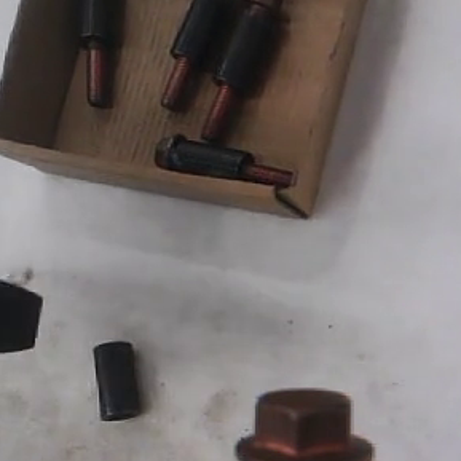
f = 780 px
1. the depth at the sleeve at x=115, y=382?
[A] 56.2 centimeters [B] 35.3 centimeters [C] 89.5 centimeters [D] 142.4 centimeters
B
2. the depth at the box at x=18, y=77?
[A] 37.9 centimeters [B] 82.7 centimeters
A
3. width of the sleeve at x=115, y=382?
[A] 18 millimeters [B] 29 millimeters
A
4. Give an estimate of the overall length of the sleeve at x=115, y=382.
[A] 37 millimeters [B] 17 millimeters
A
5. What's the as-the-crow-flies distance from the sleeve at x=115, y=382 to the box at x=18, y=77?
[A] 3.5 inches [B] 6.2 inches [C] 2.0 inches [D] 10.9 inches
B
